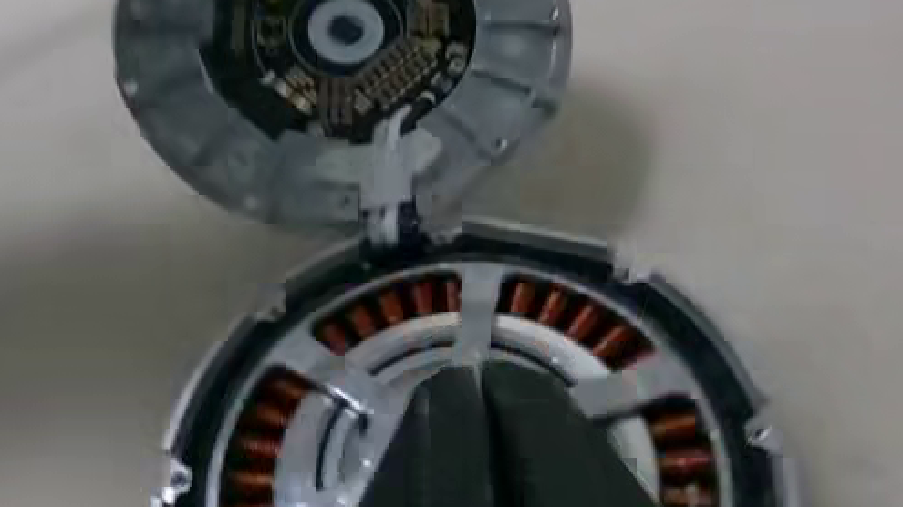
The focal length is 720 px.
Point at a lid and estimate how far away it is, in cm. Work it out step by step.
Pixel: (343, 42)
Opposite edges: (117, 52), (570, 52)
Span in the image = 570 - 117 = 453 px
True span: about 8.3 cm
Depth = focal length * true span / span in the image = 720 * 8.3 / 453 = 13.2 cm
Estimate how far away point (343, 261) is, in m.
0.12
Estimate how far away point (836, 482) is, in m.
0.13
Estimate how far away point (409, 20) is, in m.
0.13
